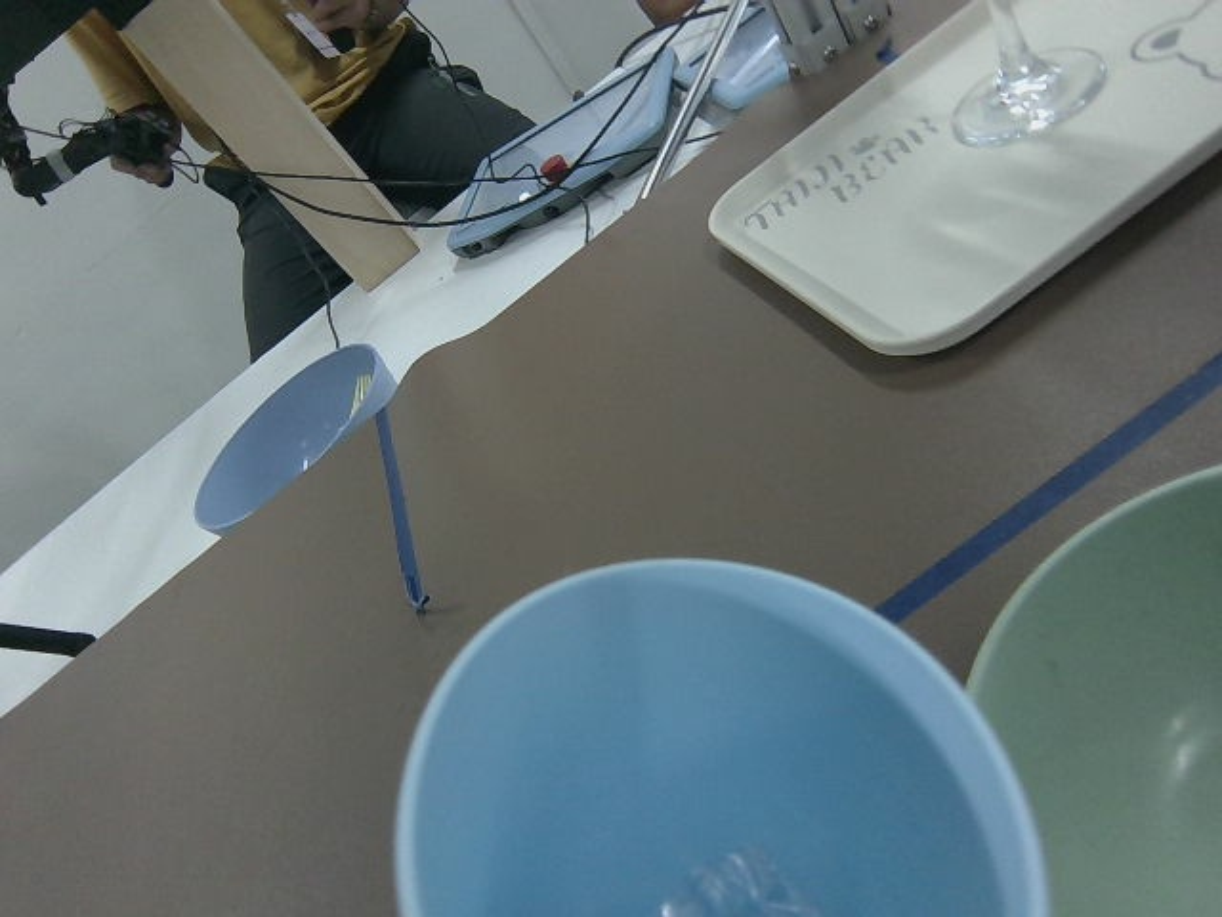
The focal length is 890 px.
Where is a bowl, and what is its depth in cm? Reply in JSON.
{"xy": [669, 736], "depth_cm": 18.5}
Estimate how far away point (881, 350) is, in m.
0.355
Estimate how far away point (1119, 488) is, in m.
0.268
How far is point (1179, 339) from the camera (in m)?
0.291
